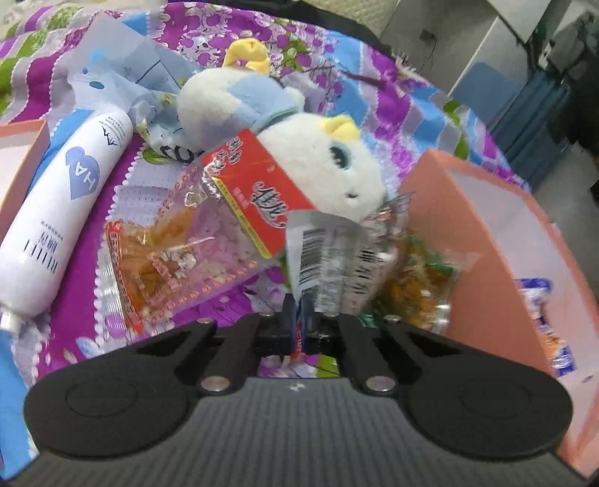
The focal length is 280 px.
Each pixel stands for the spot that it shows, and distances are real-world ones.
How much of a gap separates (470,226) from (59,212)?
328 mm

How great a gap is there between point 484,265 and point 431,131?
0.467m

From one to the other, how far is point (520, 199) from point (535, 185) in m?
2.010

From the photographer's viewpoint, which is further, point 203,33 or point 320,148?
point 203,33

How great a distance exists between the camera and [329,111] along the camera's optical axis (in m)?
0.447

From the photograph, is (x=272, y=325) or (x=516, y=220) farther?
(x=516, y=220)

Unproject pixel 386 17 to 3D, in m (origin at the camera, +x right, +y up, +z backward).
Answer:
(0.578, 1.435, -1.363)

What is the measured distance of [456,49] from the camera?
4.471 ft

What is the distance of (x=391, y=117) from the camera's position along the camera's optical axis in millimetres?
511

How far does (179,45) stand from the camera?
30.3 centimetres

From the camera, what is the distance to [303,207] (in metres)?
0.187

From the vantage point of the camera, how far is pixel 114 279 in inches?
7.03

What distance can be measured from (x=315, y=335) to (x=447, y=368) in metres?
0.053

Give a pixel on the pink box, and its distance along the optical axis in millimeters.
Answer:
(483, 255), 194 millimeters

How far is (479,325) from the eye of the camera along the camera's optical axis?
188 millimetres

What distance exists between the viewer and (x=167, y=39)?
31.3 cm

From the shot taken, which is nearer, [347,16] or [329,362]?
[329,362]

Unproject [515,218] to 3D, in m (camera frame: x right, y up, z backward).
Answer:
(0.401, 0.031, -0.403)

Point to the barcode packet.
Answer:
[330, 259]

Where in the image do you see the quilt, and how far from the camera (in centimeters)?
(74, 300), 15.5 centimeters
